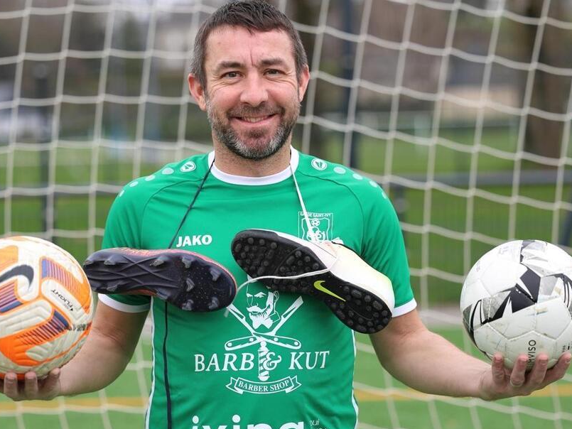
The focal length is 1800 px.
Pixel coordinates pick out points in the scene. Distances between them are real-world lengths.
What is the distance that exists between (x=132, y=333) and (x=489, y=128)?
51.4 meters

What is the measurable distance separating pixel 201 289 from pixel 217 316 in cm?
22

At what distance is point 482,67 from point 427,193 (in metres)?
42.2

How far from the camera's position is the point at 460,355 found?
5.18 meters

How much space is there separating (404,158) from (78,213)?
36859 mm

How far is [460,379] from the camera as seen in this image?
5048mm

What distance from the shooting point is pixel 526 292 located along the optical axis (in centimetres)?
477

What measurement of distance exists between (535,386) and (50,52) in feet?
124

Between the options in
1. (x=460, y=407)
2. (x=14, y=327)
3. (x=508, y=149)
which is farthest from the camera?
(x=508, y=149)

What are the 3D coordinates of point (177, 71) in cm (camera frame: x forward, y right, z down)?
(4661, -282, -372)

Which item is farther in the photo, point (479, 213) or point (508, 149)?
point (508, 149)

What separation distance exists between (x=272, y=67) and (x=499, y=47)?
4845 cm

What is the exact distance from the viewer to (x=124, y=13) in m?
32.5

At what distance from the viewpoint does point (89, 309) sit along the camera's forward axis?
483 centimetres

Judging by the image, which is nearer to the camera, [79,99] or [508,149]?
[79,99]

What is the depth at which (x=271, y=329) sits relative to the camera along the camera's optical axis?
16.1 feet

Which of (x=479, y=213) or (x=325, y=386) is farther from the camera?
(x=479, y=213)

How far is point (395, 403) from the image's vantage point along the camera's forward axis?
12578 mm

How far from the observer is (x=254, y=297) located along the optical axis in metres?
4.91

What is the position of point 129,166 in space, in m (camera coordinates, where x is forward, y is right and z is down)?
(41.06, -3.58, -1.10)

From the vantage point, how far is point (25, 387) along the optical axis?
15.4ft

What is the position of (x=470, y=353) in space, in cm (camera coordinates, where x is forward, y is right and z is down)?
(1465, 150, 113)

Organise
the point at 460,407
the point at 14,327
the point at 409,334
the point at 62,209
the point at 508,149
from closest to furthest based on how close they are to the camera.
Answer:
1. the point at 14,327
2. the point at 409,334
3. the point at 460,407
4. the point at 62,209
5. the point at 508,149
